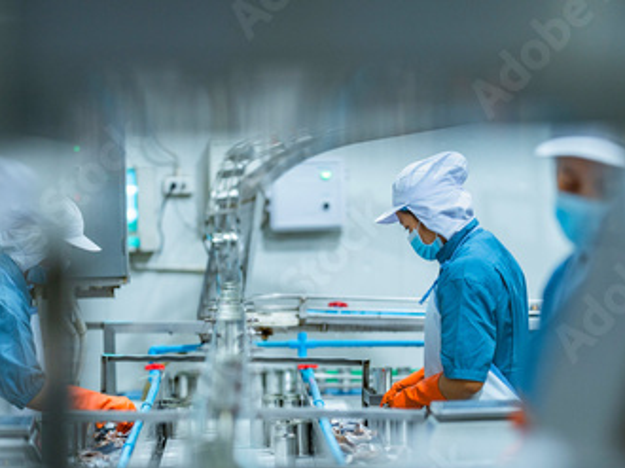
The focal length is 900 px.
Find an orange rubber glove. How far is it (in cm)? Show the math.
Location: (101, 404)
Edges: (71, 393), (137, 410)
Size in the image = sqrt((137 - 71)**2 + (410 - 393)**2) = 68 px
Real size ~ 23.0 cm
Depth = focal length * real size / size in the image = 900 * 23.0 / 68 = 304.4 cm
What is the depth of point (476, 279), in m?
2.83
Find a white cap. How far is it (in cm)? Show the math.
Location: (434, 194)
Edges: (375, 218), (466, 179)
Size in the image = sqrt((466 - 375)**2 + (218 - 179)**2) = 99 px
Real size ~ 33.6 cm
Depth = focal length * real size / size in the image = 900 * 33.6 / 99 = 305.5 cm
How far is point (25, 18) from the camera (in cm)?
183.6
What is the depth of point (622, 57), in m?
1.87
